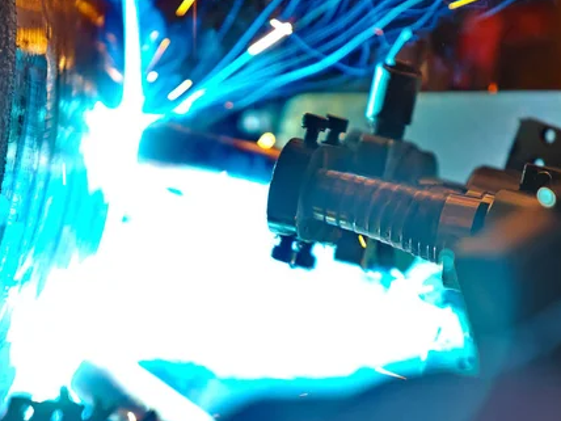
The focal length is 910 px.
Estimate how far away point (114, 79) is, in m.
0.693
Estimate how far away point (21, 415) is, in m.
0.645
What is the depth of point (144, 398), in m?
0.706
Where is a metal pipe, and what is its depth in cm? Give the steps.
Location: (389, 211)
Edge pixels: (302, 198), (480, 224)
Size in the image = √((480 - 302)² + (224 - 198)²) = 180 px
Actual size ≈ 12.0 cm
Distance = focal length × actual size / size in the image = 910 × 12.0 / 180 = 60.7 cm
